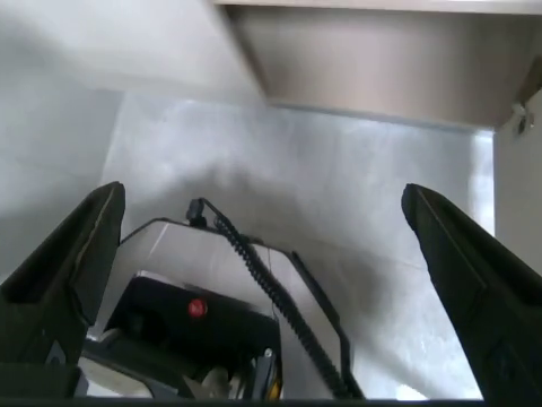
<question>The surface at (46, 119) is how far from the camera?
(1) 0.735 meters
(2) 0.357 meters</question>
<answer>(1)</answer>
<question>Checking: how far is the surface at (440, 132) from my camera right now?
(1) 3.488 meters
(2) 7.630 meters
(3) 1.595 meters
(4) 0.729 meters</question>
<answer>(4)</answer>
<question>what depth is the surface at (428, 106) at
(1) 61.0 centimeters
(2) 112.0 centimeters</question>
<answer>(1)</answer>
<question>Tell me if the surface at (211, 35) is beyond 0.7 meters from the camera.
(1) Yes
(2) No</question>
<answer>(2)</answer>
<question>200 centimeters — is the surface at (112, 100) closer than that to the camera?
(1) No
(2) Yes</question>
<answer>(2)</answer>
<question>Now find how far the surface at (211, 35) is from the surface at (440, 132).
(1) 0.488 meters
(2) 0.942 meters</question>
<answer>(1)</answer>
